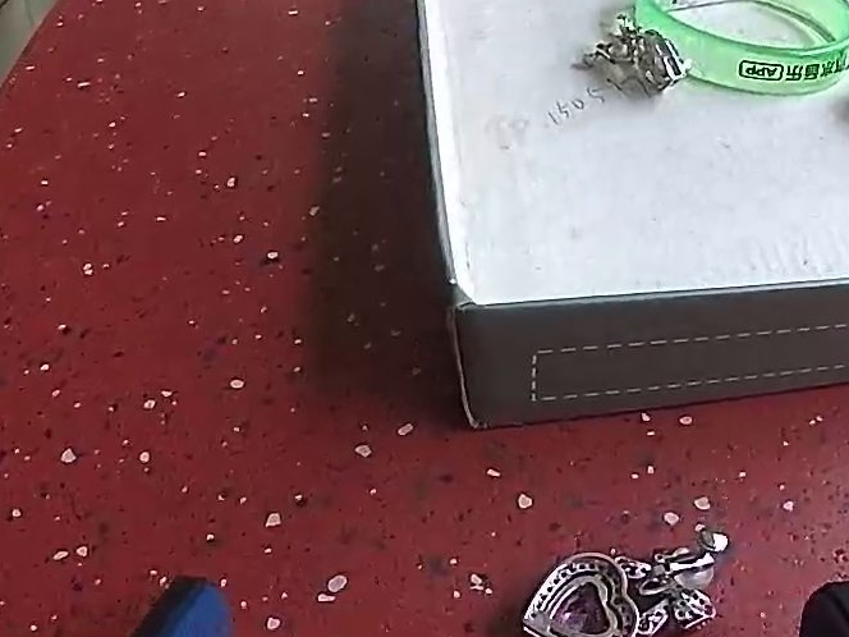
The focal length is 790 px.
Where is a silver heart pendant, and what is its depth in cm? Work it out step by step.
Position in the image: (583, 613)
Opposite edges: (541, 582), (638, 631)
Size in the image = sqrt((638 - 541)**2 + (631 - 582)**2) = 109 px
True size ~ 1.8 cm
Distance from the camera = focal length * true size / size in the image = 790 * 1.8 / 109 = 13.0 cm
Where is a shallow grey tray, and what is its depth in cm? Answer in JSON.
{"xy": [691, 243], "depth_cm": 18.0}
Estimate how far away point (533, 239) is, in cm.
18.2
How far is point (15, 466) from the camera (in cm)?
15.4
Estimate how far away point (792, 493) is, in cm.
14.4
